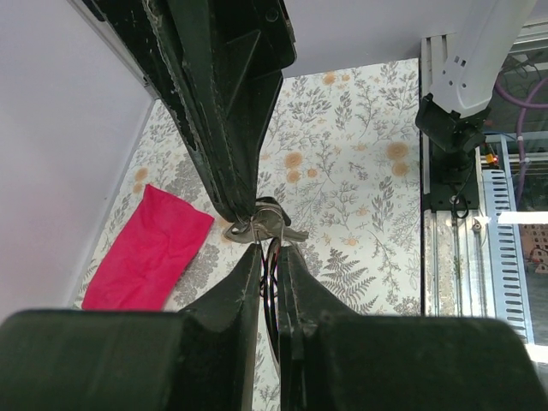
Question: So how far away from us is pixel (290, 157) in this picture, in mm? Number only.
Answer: 696

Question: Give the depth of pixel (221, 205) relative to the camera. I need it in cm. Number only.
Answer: 11.8

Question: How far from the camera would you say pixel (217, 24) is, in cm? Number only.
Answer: 13.4

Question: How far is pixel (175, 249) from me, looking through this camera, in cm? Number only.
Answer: 67.3

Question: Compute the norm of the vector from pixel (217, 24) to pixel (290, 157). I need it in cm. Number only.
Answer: 56.6

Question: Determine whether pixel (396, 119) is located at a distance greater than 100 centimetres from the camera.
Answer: no

